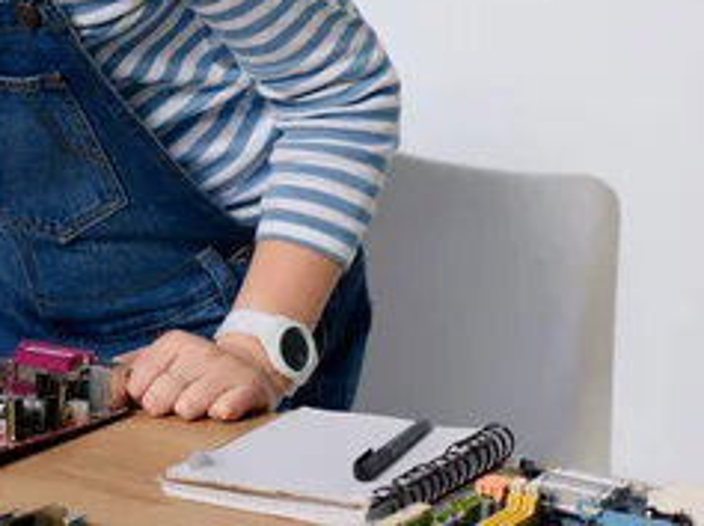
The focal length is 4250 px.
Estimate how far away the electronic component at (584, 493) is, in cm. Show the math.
Opposite edges: (535, 482), (633, 499)
Physical size parallel to the image plane ≈ 5.3 cm
Apparent size = sqrt((633 - 535)^2 + (499 - 482)^2) = 99 px
Distance = focal length * physical size / apparent size = 4250 * 5.3 / 99 = 227.5 cm
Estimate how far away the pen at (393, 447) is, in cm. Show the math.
Opposite edges: (355, 479), (426, 419)
Physical size parallel to the image plane ≈ 5.1 cm
Apparent size = sqrt((426 - 355)^2 + (479 - 419)^2) = 93 px
Distance = focal length * physical size / apparent size = 4250 * 5.1 / 93 = 233.1 cm
